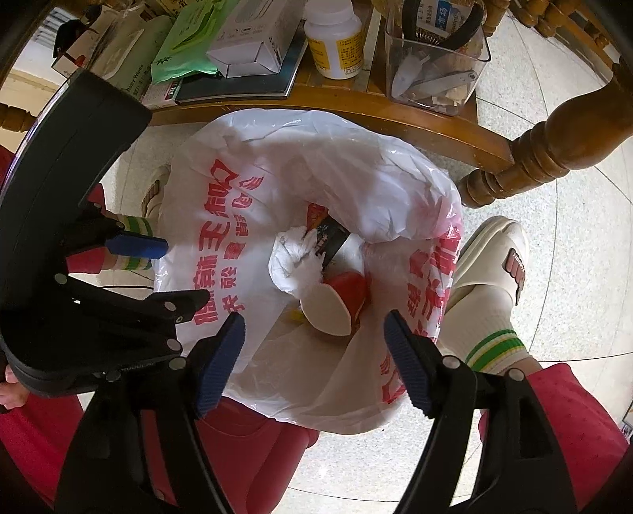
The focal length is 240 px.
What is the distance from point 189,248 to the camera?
200 mm

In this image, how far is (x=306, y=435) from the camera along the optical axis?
29.6 cm

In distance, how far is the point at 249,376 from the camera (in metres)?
0.191

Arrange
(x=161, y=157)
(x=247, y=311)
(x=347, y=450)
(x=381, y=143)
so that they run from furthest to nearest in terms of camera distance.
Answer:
(x=161, y=157), (x=347, y=450), (x=247, y=311), (x=381, y=143)

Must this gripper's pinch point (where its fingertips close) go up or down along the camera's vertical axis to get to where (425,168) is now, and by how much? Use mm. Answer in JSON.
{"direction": "up", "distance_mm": 93}

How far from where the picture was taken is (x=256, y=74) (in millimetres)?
189

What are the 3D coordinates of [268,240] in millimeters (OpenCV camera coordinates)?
(-64, -17, 318)

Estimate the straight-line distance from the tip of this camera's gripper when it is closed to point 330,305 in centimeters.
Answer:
16.1

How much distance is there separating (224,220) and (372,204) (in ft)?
0.479

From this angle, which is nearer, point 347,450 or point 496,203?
point 496,203

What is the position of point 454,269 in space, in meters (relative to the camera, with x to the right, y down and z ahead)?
(0.090, 0.010, 0.141)

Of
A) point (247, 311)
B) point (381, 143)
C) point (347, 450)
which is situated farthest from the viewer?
point (347, 450)

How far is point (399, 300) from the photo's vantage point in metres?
0.219

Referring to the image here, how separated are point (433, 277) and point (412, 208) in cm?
6.4

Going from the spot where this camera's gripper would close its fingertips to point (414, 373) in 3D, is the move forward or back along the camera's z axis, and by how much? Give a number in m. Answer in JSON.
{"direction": "back", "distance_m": 0.050}

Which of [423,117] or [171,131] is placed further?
[171,131]

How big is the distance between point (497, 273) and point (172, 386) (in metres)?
0.347

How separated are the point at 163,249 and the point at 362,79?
24.0cm

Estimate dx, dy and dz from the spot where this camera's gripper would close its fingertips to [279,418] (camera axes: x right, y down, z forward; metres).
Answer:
(-0.031, 0.094, 0.030)

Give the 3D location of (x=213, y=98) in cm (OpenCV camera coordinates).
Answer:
(-11.3, -17.0, 20.9)

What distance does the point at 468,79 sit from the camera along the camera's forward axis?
5.03 inches

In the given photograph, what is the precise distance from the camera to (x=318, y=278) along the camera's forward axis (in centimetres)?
31.1

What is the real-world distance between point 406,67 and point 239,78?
0.538 feet

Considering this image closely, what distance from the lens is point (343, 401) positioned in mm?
177

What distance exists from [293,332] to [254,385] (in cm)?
10.9

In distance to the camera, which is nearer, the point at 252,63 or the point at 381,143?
the point at 381,143

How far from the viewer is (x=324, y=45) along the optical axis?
0.480ft
